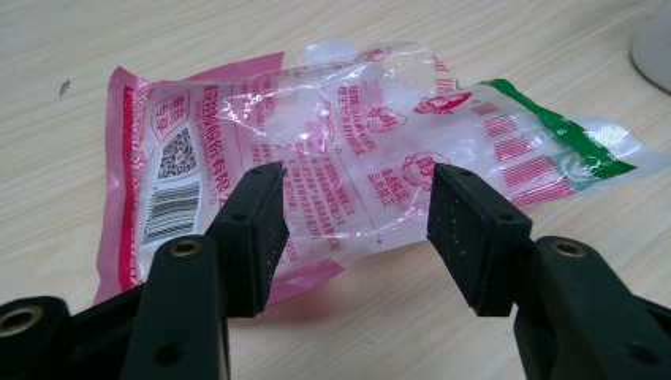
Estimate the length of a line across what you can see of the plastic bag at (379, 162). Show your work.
Real size ≈ 23.6 cm
Edges: (106, 197), (626, 131)
Apparent size = √((626 - 106)² + (197 - 131)²) = 524 px
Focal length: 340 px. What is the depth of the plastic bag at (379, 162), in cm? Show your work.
Depth = focal length × real size / apparent size = 340 × 23.6 / 524 = 15.3 cm
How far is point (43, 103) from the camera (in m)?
0.223
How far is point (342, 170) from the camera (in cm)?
14.8
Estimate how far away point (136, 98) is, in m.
0.189
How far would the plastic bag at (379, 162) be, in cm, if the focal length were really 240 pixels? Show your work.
Depth = focal length × real size / apparent size = 240 × 23.6 / 524 = 10.8 cm
